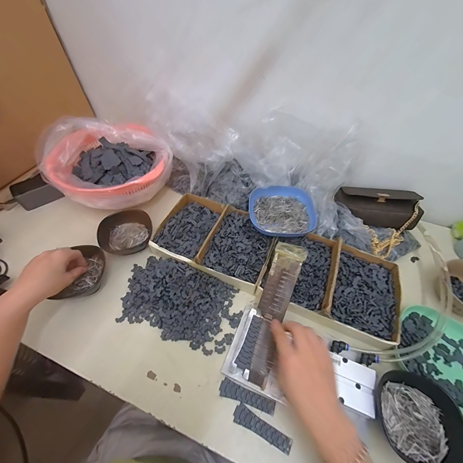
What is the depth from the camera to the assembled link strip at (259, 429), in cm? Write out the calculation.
Edges: (234, 410), (291, 445)
Actual size across the view ≈ 9.7 cm
Apparent size = √((291 − 234)² + (445 − 410)²) = 67 px
Focal length ≈ 230 px
Distance from the camera = focal length × actual size ÷ apparent size = 230 × 9.7 ÷ 67 = 33.3 cm
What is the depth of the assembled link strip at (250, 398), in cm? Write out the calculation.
Edges: (219, 385), (275, 406)
Actual size across the view ≈ 9.1 cm
Apparent size = √((275 − 219)² + (406 − 385)²) = 60 px
Distance from the camera = focal length × actual size ÷ apparent size = 230 × 9.1 ÷ 60 = 34.9 cm
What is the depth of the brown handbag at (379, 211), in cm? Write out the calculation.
Edges: (335, 194), (422, 199)
Actual size across the view ≈ 19.9 cm
Apparent size = √((422 − 335)² + (199 − 194)²) = 87 px
Distance from the camera = focal length × actual size ÷ apparent size = 230 × 19.9 ÷ 87 = 52.6 cm
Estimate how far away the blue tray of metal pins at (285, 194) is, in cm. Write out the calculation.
Edges: (248, 211), (316, 211)
Actual size across the view ≈ 15.2 cm
Apparent size = 316 − 248 = 68 px
Distance from the camera = focal length × actual size ÷ apparent size = 230 × 15.2 ÷ 68 = 51.4 cm
